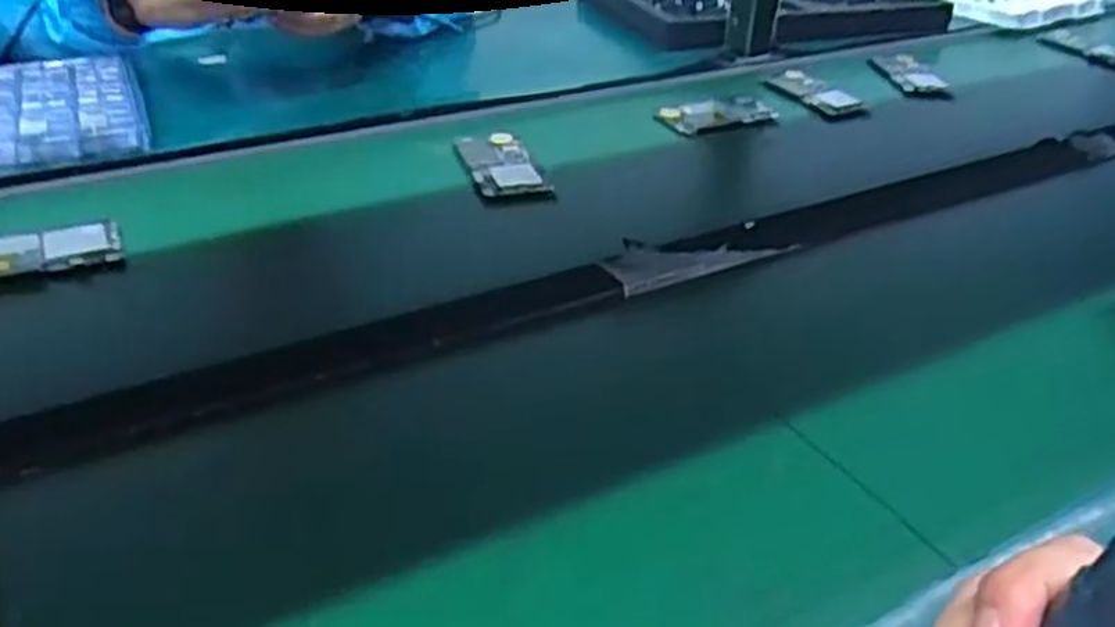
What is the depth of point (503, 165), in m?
0.857
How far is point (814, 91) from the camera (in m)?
1.073
